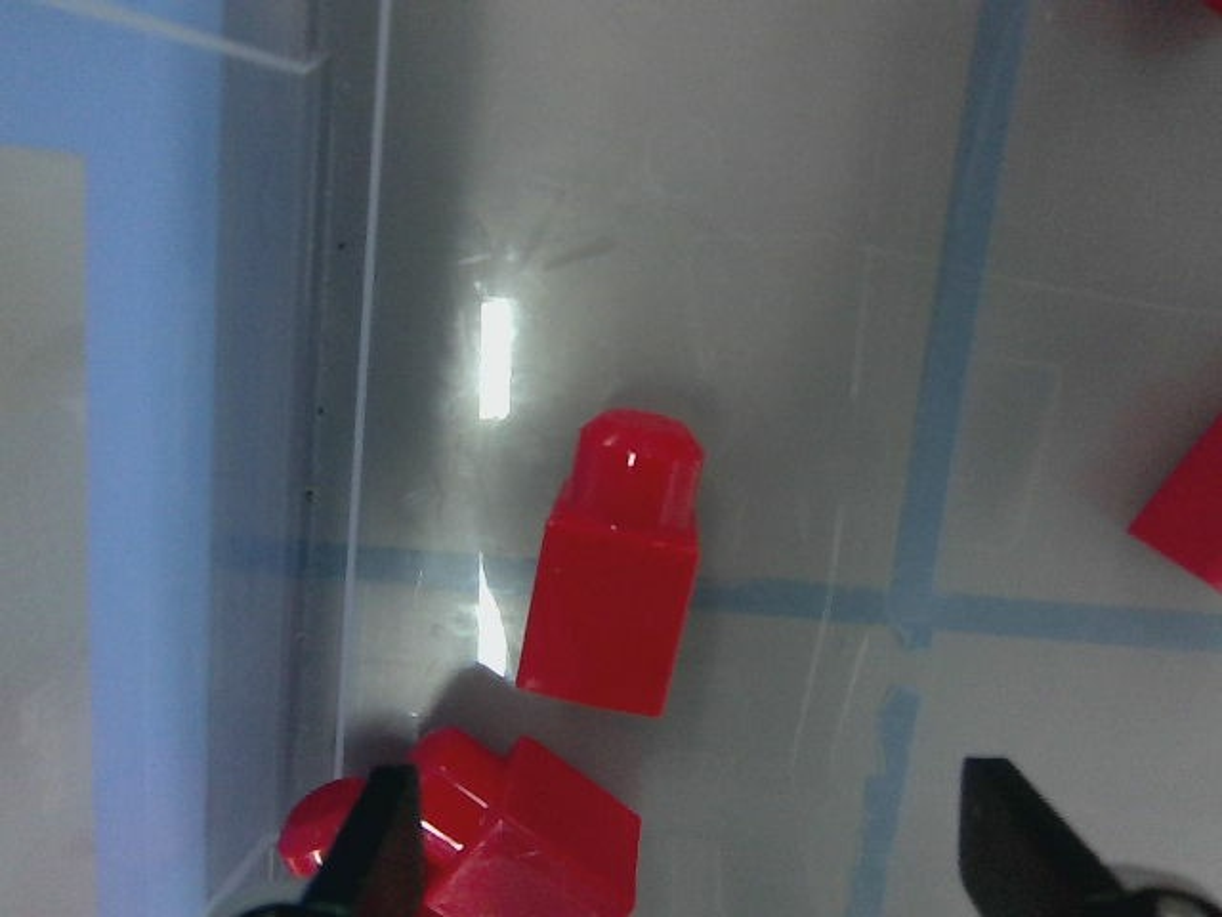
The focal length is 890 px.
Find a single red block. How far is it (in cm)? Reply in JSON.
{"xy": [611, 574], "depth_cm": 17.4}
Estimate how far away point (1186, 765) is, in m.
0.22
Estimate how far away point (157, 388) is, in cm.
15.8
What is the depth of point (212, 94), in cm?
16.1
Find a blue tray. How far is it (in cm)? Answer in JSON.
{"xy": [113, 480], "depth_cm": 15.0}
